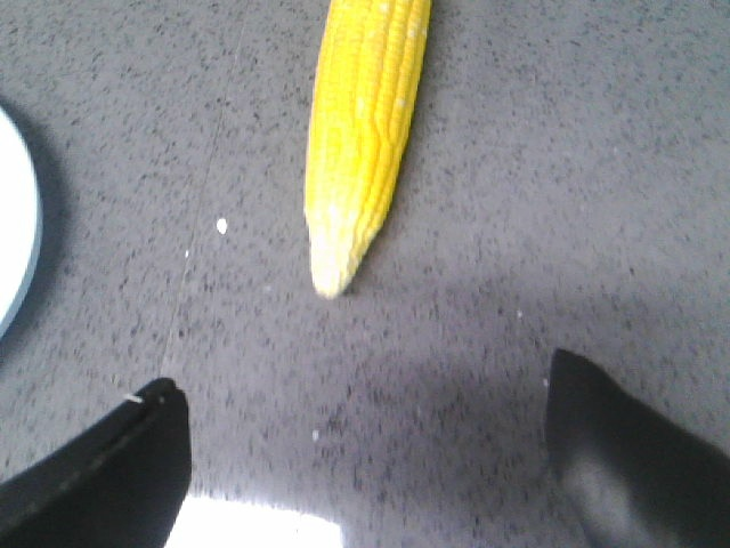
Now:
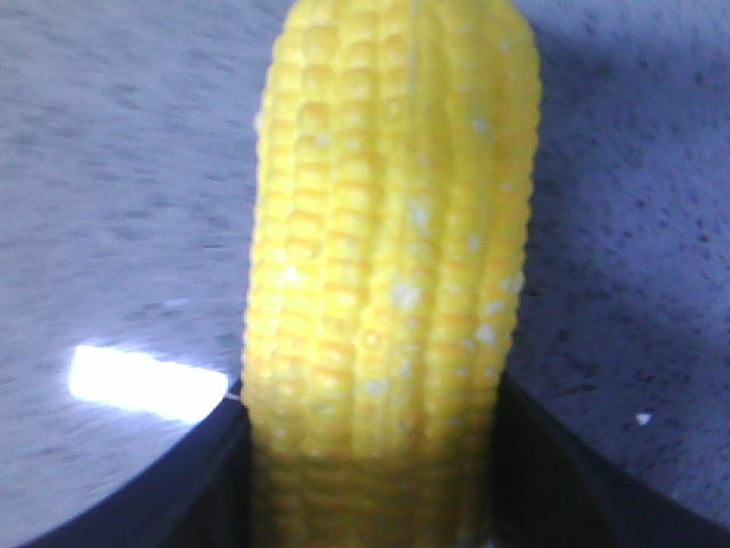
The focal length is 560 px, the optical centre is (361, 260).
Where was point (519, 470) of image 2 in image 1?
on the gripper
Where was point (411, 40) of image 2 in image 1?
out of view
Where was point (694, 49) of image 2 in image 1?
out of view
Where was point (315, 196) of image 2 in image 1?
out of view
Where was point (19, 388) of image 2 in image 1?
[140, 145]
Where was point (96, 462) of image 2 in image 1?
[180, 181]
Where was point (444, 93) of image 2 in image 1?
out of view
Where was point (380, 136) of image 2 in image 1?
out of view
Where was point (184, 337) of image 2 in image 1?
[231, 117]
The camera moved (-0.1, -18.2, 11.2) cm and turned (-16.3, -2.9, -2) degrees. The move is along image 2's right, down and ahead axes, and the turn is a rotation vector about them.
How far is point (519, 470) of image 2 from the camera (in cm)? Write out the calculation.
Same point in image 1: it moves with the camera, so can't triangulate
Depth by eye ≈ 7.7 cm
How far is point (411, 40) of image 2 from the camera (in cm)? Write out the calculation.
Same point in image 1: out of view, so can't triangulate
Depth by eye ≈ 8.6 cm
